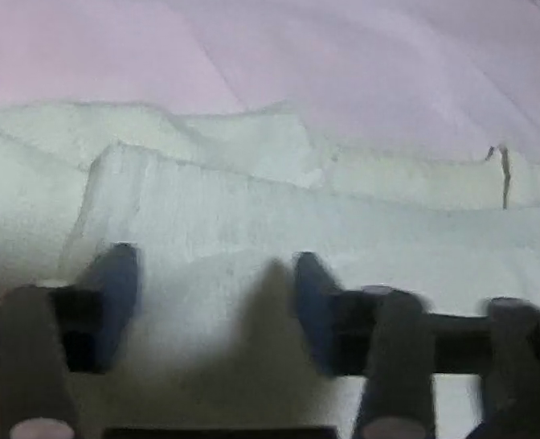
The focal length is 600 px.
Operator: Where along the depth axis is the spot at pixel (423, 206), counting from the camera? Report lengths in cm.
Robot: 24.9
Operator: how far away is the spot at pixel (348, 209) from the camera in this shot
Report lengths in cm.
Robot: 21.2
Operator: From the spot at pixel (370, 69), how far is the spot at pixel (401, 35)? Report lengths in cm.
Robot: 5.7
